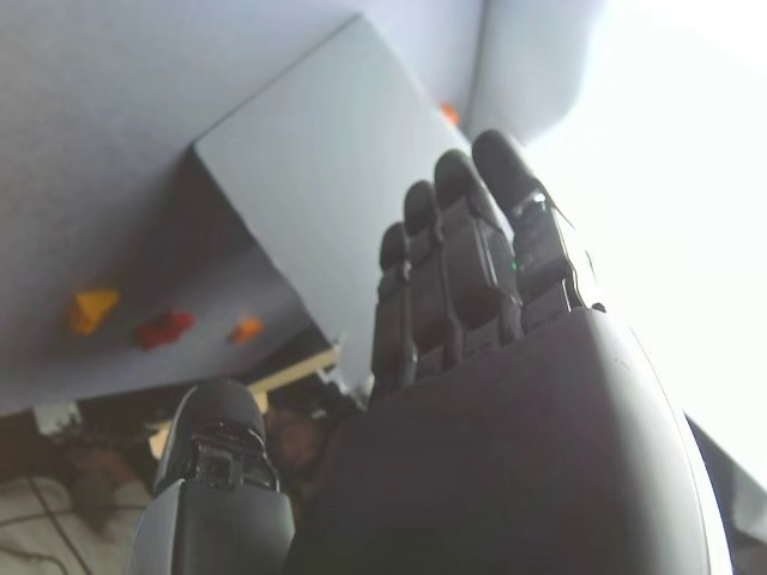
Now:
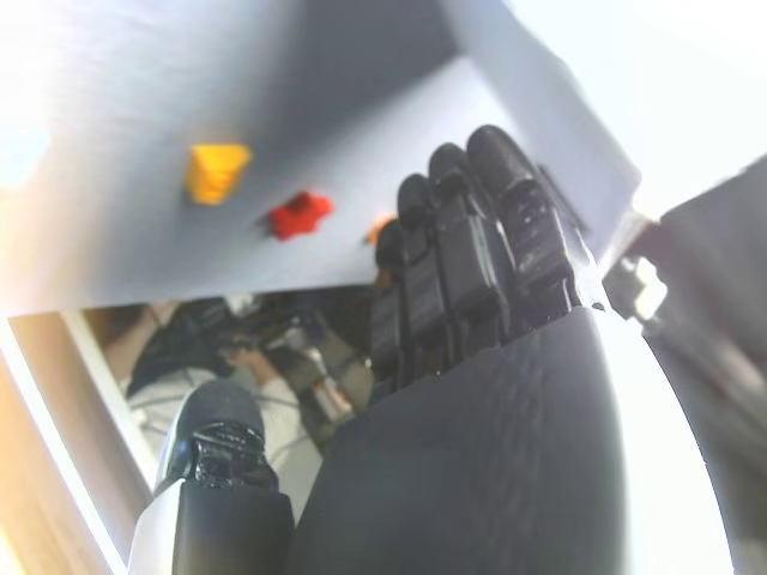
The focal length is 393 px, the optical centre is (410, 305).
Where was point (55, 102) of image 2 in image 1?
out of view
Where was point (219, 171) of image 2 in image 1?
[95, 311]
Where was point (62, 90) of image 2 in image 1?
out of view
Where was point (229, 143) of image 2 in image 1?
[104, 290]
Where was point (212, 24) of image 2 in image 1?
[99, 234]
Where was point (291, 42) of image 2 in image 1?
[156, 234]
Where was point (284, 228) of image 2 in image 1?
[149, 340]
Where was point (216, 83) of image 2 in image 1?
[98, 260]
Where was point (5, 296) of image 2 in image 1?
out of view
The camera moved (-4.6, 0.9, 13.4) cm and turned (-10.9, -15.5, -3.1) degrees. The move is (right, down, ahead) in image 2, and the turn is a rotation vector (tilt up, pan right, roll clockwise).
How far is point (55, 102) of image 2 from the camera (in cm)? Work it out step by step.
In image 1: out of view, so can't triangulate
Depth by eye ≈ 16.4 cm
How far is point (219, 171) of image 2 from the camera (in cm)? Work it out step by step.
In image 1: (95, 311)
Lens distortion: small
Corrected for the turn = (95, 311) rotated by (10.9, 15.5, 3.1) degrees = (240, 228)
Disparity in y = 228 - 171 = 57 px
Pixels from centre = 228 - 305 = -77 px
Depth = (focal length × move down - pixels from centre × move ahead) / disparity = (393 × 0.9 - (-77) × 13.4) / 57 = (353.7 - (-1031.8)) / 57 = 1385.5 / 57 = 24.3 cm
